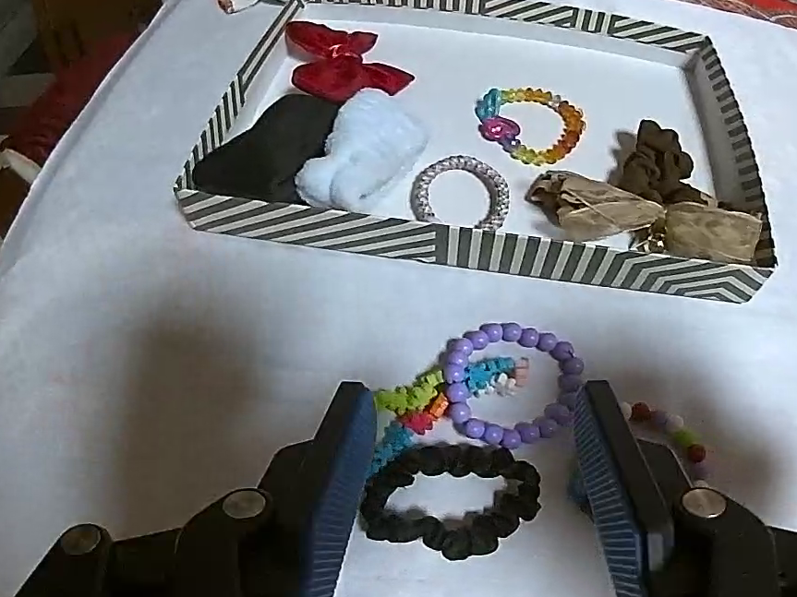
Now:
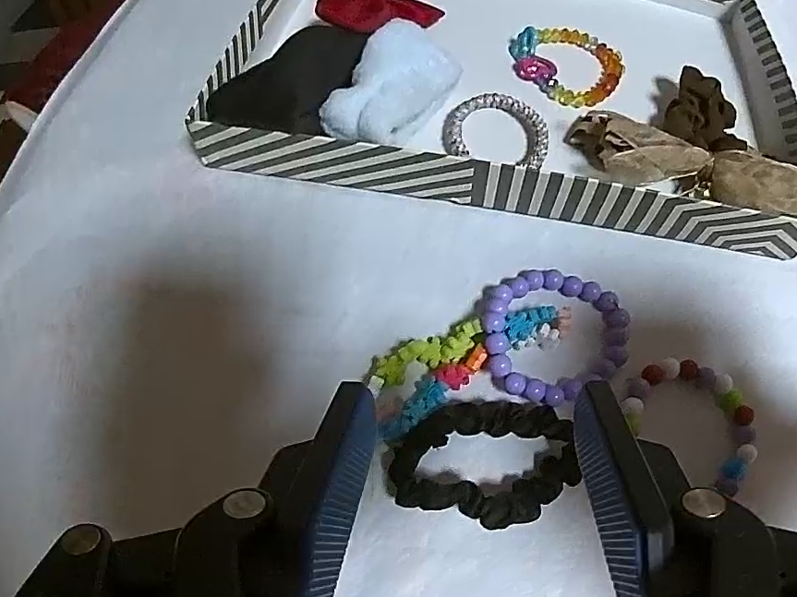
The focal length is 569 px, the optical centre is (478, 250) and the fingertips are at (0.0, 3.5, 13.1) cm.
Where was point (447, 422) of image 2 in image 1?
[413, 463]
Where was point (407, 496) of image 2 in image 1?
[377, 530]
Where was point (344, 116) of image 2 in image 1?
[318, 185]
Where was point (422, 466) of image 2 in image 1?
[391, 503]
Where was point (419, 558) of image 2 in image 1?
[392, 586]
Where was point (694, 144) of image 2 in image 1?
[648, 198]
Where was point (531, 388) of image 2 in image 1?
[490, 432]
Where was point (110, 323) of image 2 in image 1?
[112, 373]
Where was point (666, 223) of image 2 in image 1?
[618, 276]
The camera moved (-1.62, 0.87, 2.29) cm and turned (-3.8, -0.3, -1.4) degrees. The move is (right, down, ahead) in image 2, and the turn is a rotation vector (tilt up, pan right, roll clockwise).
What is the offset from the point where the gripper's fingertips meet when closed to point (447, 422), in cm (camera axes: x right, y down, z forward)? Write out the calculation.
Same point in image 1: (413, 463)
Lens distortion: too large to triangulate
Estimated depth ≈ 21.6 cm
Right of the camera ≈ -1.2 cm
Down from the camera ≈ 6.7 cm
From the fingertips = (right, down, depth) - fingertips = (-1.2, 6.7, 21.6) - (0.0, 3.5, 13.1) = (-1.2, 3.2, 8.5) cm
If I closed now, would that point be between the fingertips? no
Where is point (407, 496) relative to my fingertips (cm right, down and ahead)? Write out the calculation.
Same point in image 1: (377, 530)
Lens distortion: too large to triangulate
Estimated depth ≈ 20.1 cm
Right of the camera ≈ -2.7 cm
Down from the camera ≈ 9.4 cm
From the fingertips = (right, down, depth) - fingertips = (-2.7, 9.4, 20.1) - (0.0, 3.5, 13.1) = (-2.7, 5.9, 7.0) cm
If I closed now, would that point be between the fingertips? no
